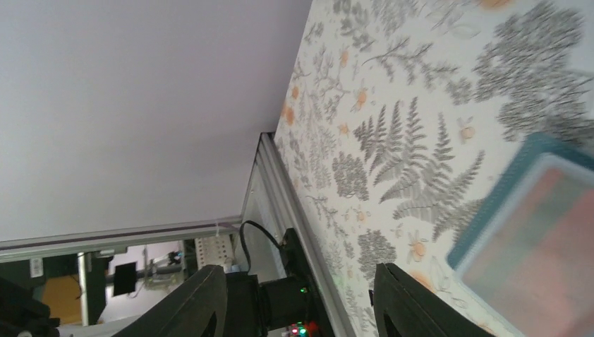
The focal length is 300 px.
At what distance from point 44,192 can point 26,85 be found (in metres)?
0.224

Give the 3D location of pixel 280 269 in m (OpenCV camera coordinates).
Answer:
(-0.029, 0.176, 0.526)

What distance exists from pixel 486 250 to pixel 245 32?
40.1 centimetres

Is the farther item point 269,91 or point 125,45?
point 269,91

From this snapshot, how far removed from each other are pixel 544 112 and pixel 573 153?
0.030 meters

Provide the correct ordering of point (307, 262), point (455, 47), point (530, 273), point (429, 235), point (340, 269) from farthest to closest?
point (307, 262), point (340, 269), point (429, 235), point (455, 47), point (530, 273)

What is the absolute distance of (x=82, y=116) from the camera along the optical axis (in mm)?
451

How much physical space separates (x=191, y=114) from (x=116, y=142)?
5.18 inches

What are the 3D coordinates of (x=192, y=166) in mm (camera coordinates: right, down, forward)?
(-207, -4, 599)

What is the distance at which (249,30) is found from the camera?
0.436 meters

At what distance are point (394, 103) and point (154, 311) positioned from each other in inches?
9.77

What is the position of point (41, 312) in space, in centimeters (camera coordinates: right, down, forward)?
(-13.6, 7.6, 15.9)

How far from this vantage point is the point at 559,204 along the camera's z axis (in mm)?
142

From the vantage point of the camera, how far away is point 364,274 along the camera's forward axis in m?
0.317

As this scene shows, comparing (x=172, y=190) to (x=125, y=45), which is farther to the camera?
(x=172, y=190)

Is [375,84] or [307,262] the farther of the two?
[307,262]

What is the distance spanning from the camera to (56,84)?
0.406 meters

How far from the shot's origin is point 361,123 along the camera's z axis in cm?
30.9

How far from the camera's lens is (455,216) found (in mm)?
214

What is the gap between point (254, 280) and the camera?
387 mm

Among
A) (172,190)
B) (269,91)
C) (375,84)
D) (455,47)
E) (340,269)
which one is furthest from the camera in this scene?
(172,190)

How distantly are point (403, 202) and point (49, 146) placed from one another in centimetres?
52.7

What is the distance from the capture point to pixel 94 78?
416 mm
